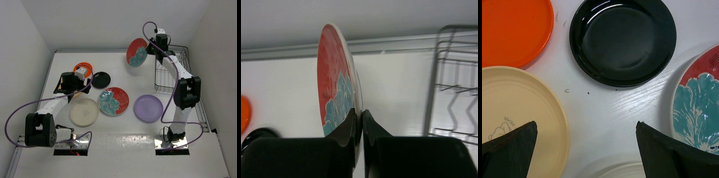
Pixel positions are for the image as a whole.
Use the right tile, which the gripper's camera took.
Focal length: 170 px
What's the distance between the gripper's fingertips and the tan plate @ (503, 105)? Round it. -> Around 7 inches.
